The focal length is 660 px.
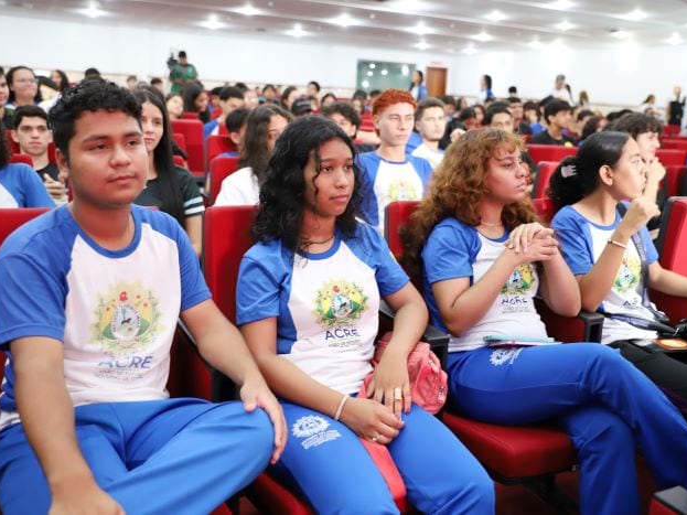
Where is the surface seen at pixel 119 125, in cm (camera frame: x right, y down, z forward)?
(-44, -26, 129)

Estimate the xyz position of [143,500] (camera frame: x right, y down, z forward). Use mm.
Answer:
(-323, 393, 1076)

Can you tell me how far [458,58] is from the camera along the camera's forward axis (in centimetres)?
2481

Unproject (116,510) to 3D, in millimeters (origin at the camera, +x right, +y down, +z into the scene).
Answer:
(-351, 390, 1028)

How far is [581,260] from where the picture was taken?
2.02 metres

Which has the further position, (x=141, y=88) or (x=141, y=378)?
(x=141, y=88)

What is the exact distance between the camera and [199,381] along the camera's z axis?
1.62 m

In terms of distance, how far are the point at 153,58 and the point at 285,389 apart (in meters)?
20.4

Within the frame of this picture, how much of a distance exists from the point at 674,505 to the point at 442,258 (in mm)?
947

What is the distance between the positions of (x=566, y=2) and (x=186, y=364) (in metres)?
12.2

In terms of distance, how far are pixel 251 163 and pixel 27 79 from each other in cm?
290

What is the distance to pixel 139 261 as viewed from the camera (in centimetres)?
138

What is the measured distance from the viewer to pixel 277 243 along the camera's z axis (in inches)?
64.7

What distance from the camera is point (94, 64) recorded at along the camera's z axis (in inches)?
761

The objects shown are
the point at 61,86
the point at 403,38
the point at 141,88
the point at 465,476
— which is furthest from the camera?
the point at 403,38

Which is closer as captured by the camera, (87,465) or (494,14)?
(87,465)

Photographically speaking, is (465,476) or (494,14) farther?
(494,14)

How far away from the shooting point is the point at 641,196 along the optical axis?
2.01 m

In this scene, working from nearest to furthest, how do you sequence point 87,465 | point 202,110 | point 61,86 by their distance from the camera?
point 87,465 < point 202,110 < point 61,86

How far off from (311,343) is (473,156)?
2.36 ft

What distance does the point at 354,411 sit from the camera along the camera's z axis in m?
1.45

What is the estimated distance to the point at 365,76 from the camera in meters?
23.5

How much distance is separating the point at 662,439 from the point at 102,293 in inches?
51.5
